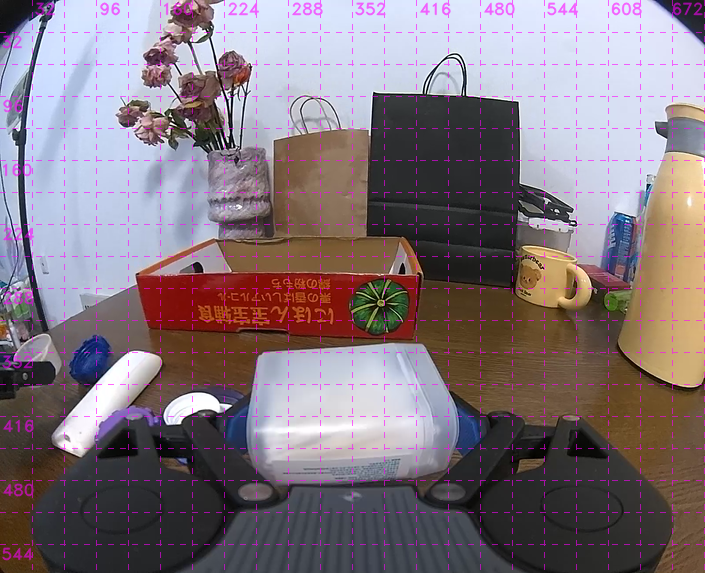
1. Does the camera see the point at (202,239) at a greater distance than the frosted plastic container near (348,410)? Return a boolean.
true
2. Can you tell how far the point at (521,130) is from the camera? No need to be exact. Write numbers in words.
twenty inches
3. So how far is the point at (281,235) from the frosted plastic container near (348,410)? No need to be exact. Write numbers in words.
twenty-four inches
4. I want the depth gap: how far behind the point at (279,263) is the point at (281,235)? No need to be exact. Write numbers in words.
four inches
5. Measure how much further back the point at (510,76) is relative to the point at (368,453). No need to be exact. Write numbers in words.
fourteen inches
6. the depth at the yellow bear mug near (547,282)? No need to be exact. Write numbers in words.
seventeen inches
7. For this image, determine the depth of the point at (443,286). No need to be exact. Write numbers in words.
twenty inches
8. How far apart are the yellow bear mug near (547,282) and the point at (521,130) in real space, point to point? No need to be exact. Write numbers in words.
thirteen inches
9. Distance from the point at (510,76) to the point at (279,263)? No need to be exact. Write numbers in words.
twenty-three inches
